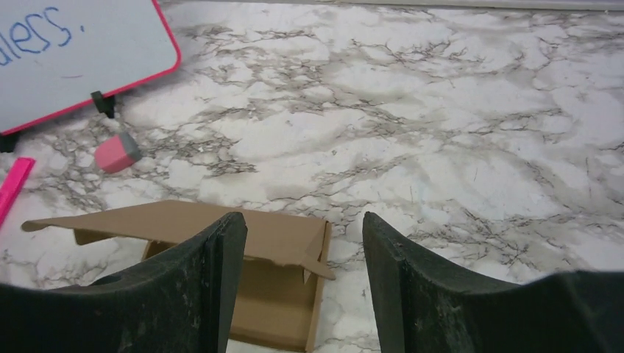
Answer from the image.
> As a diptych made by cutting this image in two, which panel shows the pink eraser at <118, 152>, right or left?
left
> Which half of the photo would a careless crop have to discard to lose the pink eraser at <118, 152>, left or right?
left
